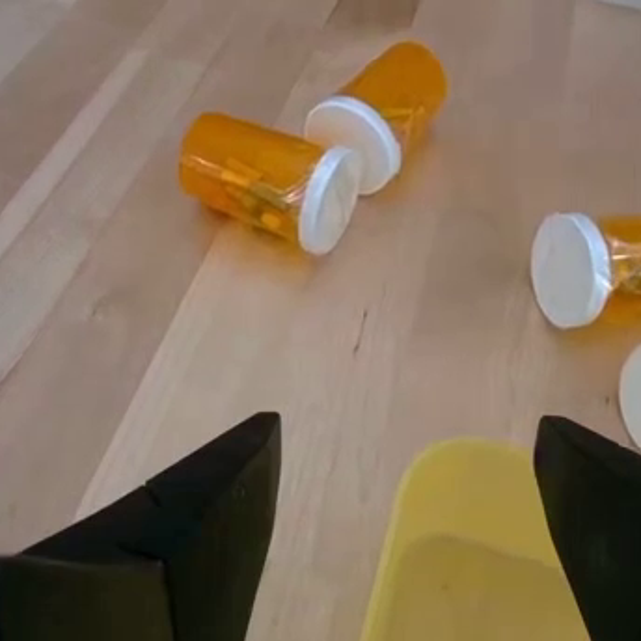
Query: To reach the yellow vial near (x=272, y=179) starting at the orange white-capped bottle near (x=625, y=267), which would be the wrong way to move in the image, right or left?
Result: Right.
Query: If you edit the photo so the yellow vial and the orange white-capped bottle near (x=625, y=267) trade places, would the yellow vial then be on the right or left of the orange white-capped bottle near (x=625, y=267)?
Result: Right.
